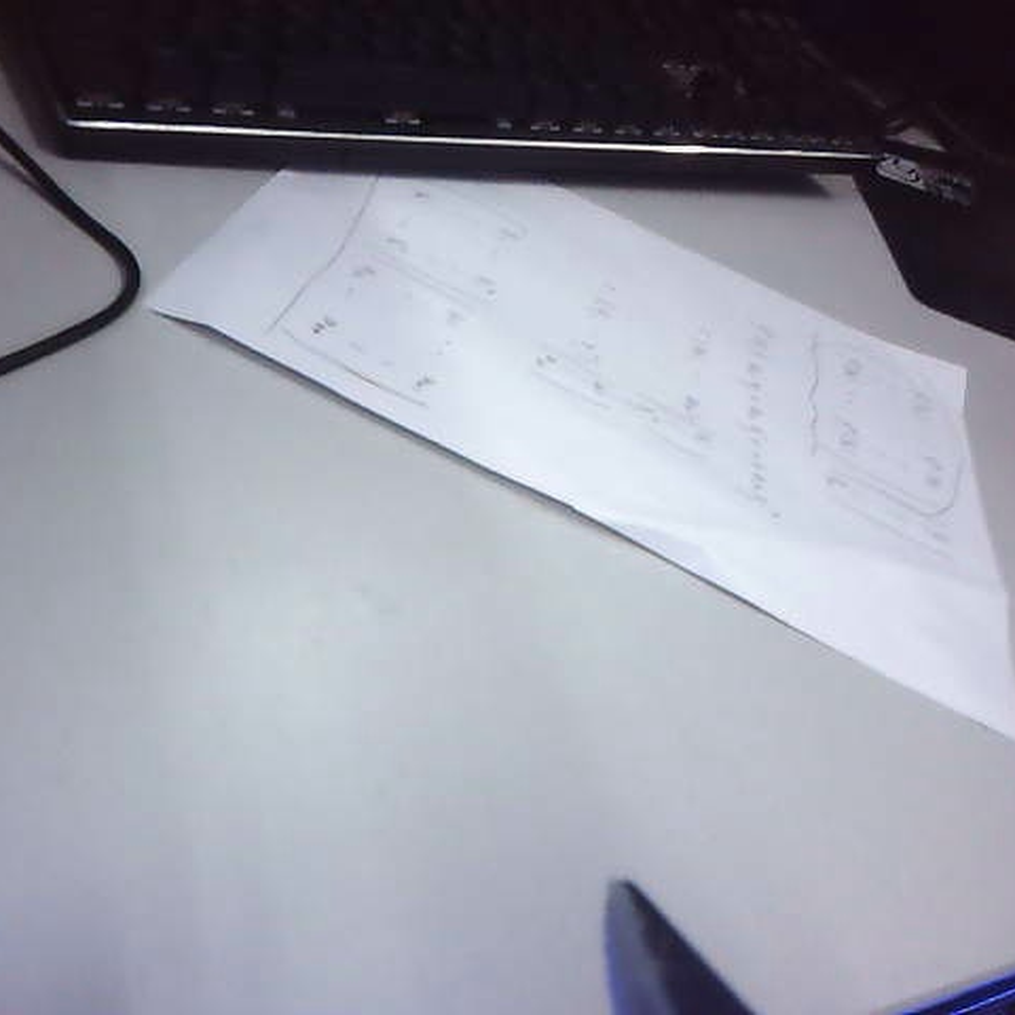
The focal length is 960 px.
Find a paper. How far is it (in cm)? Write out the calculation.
Location: (777, 449)
Edges: (262, 190), (993, 557)
Size in the image = √((993 - 262)² + (557 - 190)²) = 818 px
Actual size ≈ 29.5 cm
Depth = focal length · actual size / size in the image = 960 · 29.5 / 818 = 34.6 cm
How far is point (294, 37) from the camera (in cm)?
36.4
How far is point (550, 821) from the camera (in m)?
0.216
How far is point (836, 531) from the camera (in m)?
0.324
